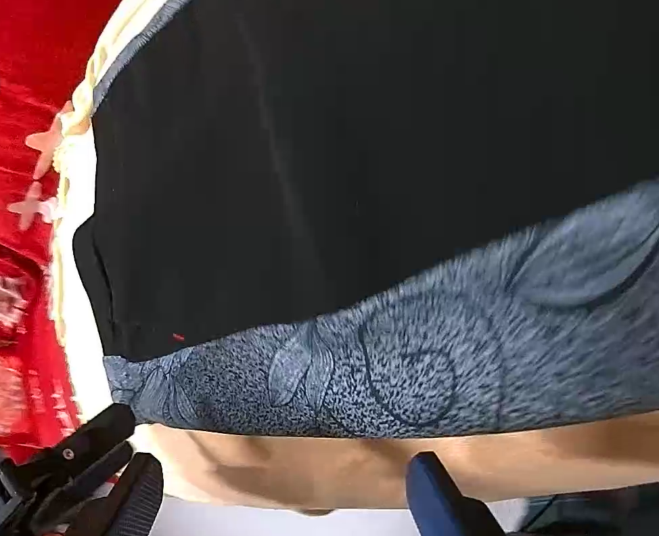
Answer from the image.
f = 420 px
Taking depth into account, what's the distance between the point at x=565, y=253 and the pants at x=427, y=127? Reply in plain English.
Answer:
I get 53 millimetres.
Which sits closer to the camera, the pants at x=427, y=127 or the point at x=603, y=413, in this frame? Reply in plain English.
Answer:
That would be the point at x=603, y=413.
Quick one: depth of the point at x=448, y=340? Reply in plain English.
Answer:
122 millimetres or so.
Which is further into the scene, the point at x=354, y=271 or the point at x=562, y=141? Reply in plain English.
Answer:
It would be the point at x=354, y=271.
